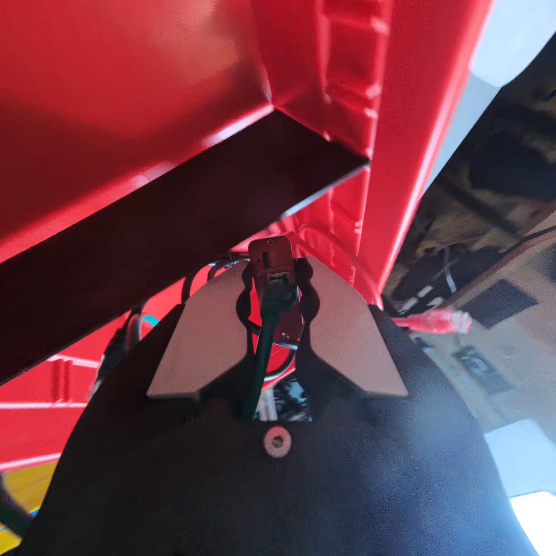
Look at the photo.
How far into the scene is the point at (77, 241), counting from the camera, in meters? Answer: 0.122m.
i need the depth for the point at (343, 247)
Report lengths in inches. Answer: 6.4in.
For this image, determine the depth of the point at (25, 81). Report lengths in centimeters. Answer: 9.2cm.
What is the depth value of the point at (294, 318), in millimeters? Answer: 134mm.
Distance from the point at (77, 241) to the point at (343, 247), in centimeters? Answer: 15.5cm.
